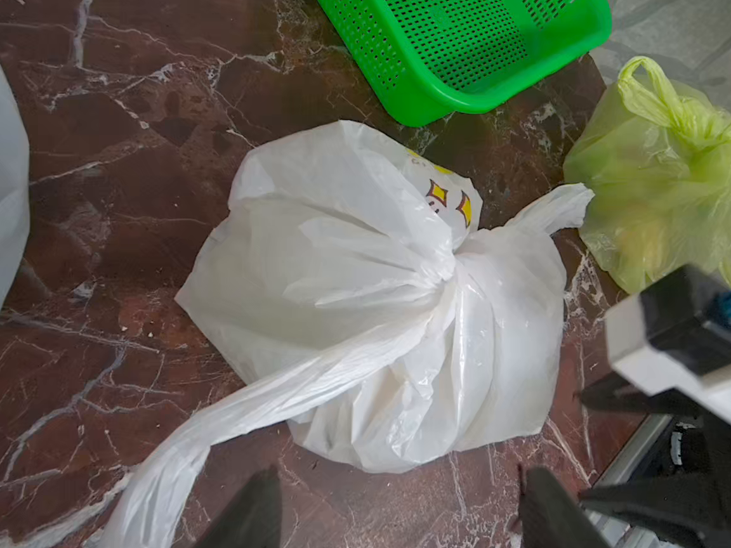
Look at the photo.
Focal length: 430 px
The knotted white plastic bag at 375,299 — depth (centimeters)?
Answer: Maybe 21.9 centimeters.
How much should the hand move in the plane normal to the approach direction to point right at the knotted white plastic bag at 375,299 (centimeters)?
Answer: You'd move 1.3 centimeters to the left and 3.2 centimeters down.
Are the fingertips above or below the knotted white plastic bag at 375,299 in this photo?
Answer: The fingertips appear below the knotted white plastic bag at 375,299 in the photo.
